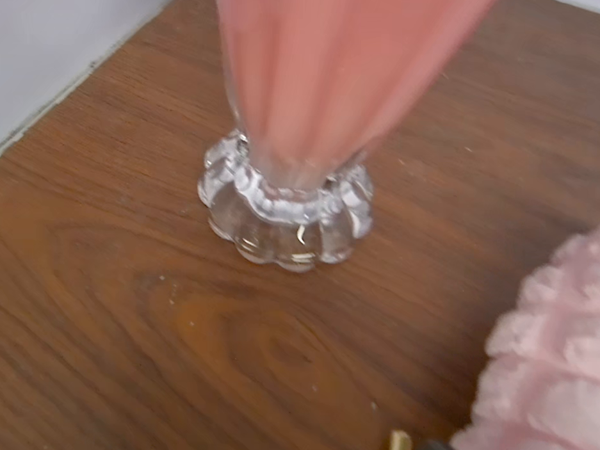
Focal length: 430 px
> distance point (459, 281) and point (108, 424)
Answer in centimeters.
roughly 16.8 cm
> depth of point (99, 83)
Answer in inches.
I'd estimate 9.5 in.
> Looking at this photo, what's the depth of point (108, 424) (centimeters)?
It's about 15.4 cm away.
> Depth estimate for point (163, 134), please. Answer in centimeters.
It's 23.0 cm away.
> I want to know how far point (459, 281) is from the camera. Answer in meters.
Its depth is about 0.230 m.
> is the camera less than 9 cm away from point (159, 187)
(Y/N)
N
